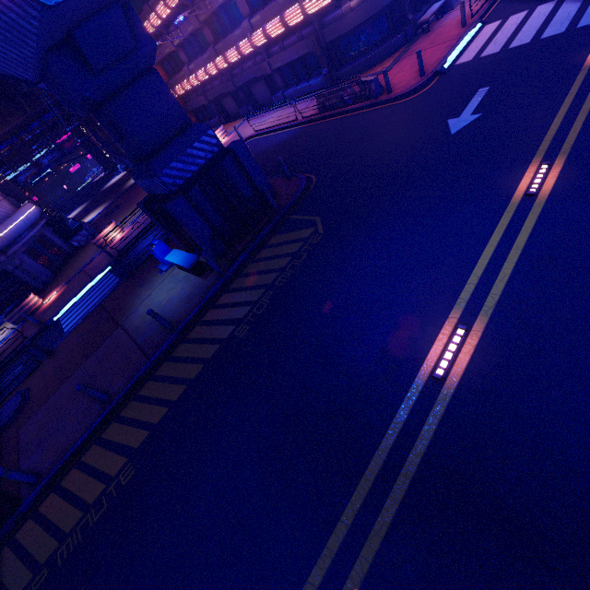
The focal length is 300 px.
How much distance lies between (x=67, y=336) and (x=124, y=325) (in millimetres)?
4667

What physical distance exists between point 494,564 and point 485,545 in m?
0.19

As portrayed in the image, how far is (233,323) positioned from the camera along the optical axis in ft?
30.3

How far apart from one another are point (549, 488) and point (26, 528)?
1189cm

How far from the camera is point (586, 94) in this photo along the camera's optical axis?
26.9 ft

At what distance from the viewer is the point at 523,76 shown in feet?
33.6

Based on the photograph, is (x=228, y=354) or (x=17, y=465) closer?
(x=228, y=354)

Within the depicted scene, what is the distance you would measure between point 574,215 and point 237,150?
10.5 meters

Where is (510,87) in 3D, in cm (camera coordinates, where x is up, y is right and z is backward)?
(721, 746, -1023)

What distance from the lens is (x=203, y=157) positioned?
1131 centimetres

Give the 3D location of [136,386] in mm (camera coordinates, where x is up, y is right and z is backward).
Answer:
(-2968, -5117, -9547)

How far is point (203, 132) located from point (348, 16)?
13.1 meters

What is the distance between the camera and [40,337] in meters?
16.8

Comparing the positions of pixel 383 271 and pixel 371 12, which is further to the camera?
pixel 371 12

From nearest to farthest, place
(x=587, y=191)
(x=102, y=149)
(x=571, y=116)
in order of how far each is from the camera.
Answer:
(x=587, y=191)
(x=571, y=116)
(x=102, y=149)

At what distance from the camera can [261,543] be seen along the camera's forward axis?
5059 millimetres

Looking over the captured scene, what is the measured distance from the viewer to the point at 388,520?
4449mm

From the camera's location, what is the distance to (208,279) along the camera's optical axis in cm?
1135

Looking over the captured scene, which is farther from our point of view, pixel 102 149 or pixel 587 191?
pixel 102 149

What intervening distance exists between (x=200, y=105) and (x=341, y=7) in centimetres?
1861

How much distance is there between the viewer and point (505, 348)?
5168 millimetres

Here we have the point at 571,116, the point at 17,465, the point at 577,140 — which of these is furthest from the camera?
the point at 17,465

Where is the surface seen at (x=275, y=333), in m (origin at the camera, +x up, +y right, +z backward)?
(-1.05, -0.54, -8.09)
